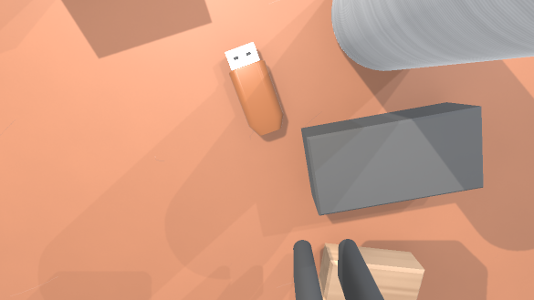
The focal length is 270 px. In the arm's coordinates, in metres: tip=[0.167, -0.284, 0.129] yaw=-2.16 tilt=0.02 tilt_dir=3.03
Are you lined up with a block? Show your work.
Block: at (384, 268)
Where the gripper would land: (312, 217)
Error right in the image ≈ 0.034 m
Error up in the image ≈ -0.020 m
Image right, in the arm's axes = (cos(yaw), sin(yaw)) = (cos(-2.16), sin(-2.16)) = (-0.556, -0.831)
Image up, in the arm's axes = (-sin(yaw), cos(yaw)) = (0.831, -0.556)
Move = error right · image right + error up · image up = 0.034 · (-0.556, -0.831) + (-0.020) · (0.831, -0.556) = (-0.036, -0.017) m
New position = tip + move = (0.167, -0.284) + (-0.036, -0.017) = (0.131, -0.301) m
Distance to move = √((-0.036)² + (-0.017)²) = 0.040 m
Lined up (within 0.02 m)? 0.040 ≥ 0.02, so no
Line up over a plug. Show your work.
Plug: at (255, 89)
Where the gripper would land: (312, 217)
Error right in the image ≈ -0.028 m
Error up in the image ≈ 0.070 m
Image right, in the arm's axes = (cos(yaw), sin(yaw)) = (cos(-2.16), sin(-2.16)) = (-0.556, -0.831)
Image up, in the arm's axes = (-sin(yaw), cos(yaw)) = (0.831, -0.556)
Move = error right · image right + error up · image up = -0.028 · (-0.556, -0.831) + 0.070 · (0.831, -0.556) = (0.074, -0.016) m
New position = tip + move = (0.167, -0.284) + (0.074, -0.016) = (0.241, -0.300) m
Distance to move = √(0.074² + (-0.016)²) = 0.076 m
Lined up before moving (within 0.02 m)? 0.076 ≥ 0.02, so no
